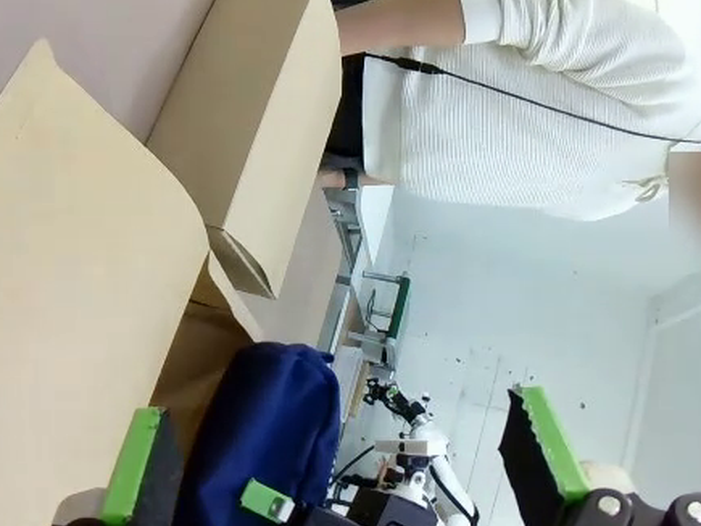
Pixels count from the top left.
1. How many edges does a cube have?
Twelve edges.
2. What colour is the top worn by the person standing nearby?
The person's top is white.
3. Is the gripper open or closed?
It is open.
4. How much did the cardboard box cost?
The photo can't show what the cardboard box cost.
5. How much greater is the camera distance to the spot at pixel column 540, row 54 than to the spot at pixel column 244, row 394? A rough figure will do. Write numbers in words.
thirty centimetres
